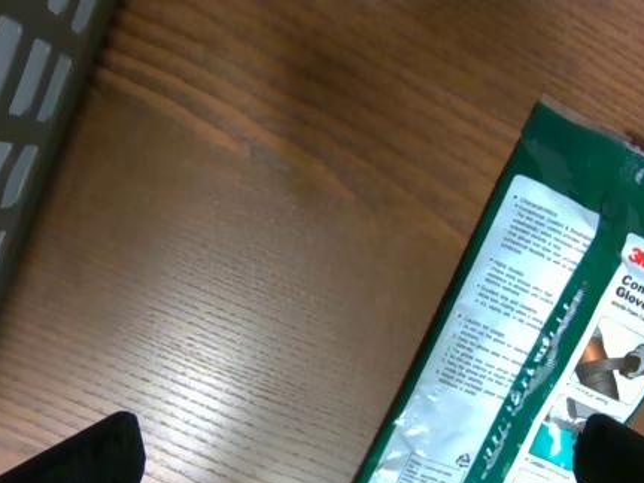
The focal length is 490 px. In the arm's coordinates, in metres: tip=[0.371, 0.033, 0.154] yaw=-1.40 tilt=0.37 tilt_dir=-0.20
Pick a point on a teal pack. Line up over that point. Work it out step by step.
Teal pack: at (605, 237)
Where the gripper would land: (311, 300)
Error right in the image ≈ 0.154 m
Error up in the image ≈ 0.033 m
Image right, in the arm's axes = (cos(yaw), sin(yaw)) = (cos(-1.40), sin(-1.40)) = (0.170, -0.985)
Image up, in the arm's axes = (-sin(yaw), cos(yaw)) = (0.985, 0.170)
Move = error right × image right + error up × image up = 0.154 × (0.170, -0.985) + 0.033 × (0.985, 0.170) = (0.059, -0.146) m
Target = tip + move = (0.371, 0.033) + (0.059, -0.146) = (0.430, -0.113) m
Length of the move = √(0.059² + (-0.146)²) = 0.157 m
Already lined up (within 0.02 m)? 0.157 ≥ 0.02, so no
